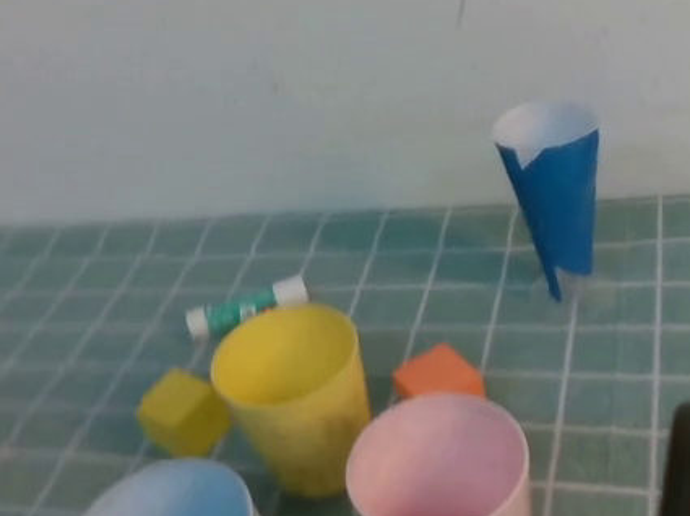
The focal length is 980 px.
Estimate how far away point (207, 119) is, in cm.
73.5
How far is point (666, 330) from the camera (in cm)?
57.3
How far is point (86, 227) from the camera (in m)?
0.825
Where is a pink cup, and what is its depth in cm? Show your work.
Pixel: (439, 477)
Edges: (348, 484), (528, 484)
Size in pixels = 528 - 348 = 180 px
True size: about 7.9 cm
Distance from the camera = focal length * true size / size in pixels = 980 * 7.9 / 180 = 43.0 cm
